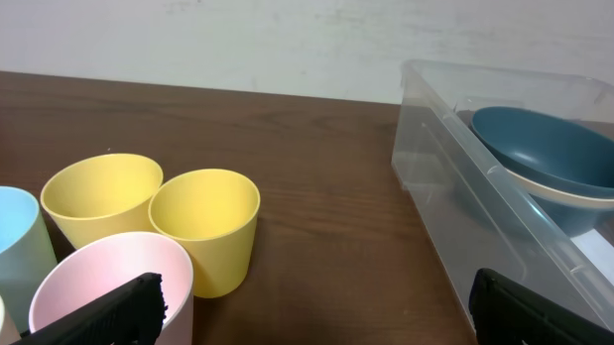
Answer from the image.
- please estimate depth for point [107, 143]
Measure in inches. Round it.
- 17 inches
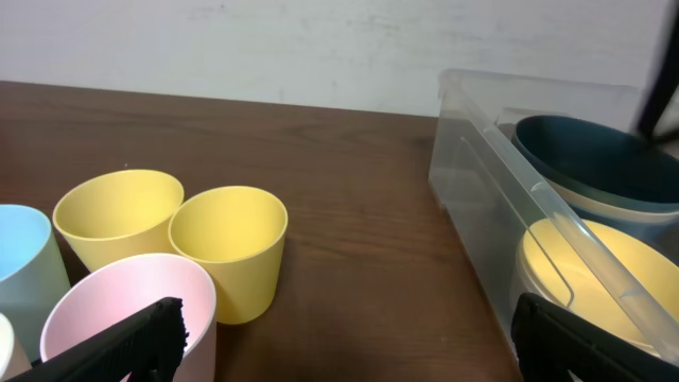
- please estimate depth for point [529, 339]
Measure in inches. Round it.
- 3 inches
